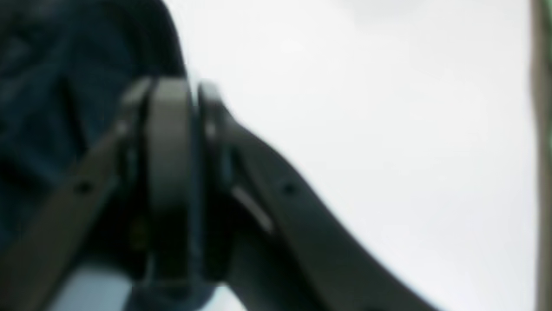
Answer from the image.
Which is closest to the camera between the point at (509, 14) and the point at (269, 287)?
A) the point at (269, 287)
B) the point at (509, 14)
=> A) the point at (269, 287)
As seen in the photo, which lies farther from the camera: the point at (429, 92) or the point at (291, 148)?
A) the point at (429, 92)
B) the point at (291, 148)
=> A) the point at (429, 92)
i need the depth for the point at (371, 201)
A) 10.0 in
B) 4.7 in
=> A) 10.0 in
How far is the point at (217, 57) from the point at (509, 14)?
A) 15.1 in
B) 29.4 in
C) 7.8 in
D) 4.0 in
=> C) 7.8 in
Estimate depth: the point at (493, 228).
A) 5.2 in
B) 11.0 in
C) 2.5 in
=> B) 11.0 in
